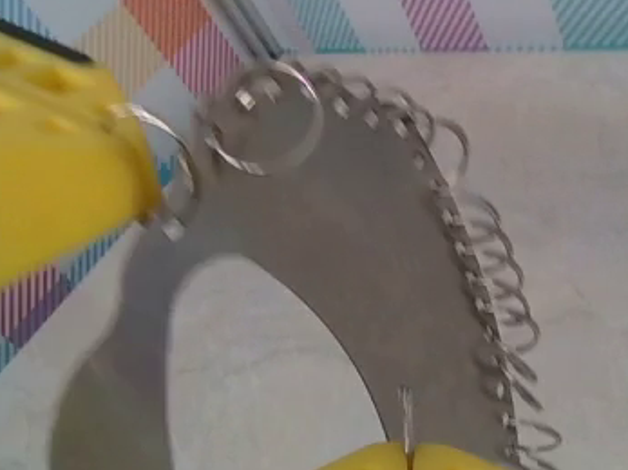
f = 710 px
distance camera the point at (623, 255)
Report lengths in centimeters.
45 cm

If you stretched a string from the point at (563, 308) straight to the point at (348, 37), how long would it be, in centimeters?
50 cm

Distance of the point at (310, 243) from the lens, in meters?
0.15 m

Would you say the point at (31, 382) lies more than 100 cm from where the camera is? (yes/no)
No

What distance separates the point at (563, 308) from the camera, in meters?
0.45 m

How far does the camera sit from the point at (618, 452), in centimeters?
37 cm

